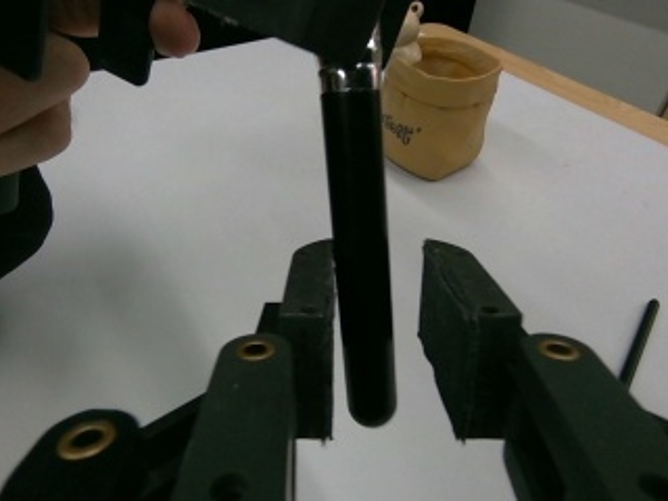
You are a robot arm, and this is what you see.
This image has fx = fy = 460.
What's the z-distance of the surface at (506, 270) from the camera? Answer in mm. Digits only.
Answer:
269
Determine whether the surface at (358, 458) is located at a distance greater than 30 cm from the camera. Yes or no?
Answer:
No
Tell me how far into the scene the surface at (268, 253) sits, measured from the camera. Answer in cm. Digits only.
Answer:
27.5
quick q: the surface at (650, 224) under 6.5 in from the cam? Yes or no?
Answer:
No
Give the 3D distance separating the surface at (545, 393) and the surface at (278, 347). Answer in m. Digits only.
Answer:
0.038
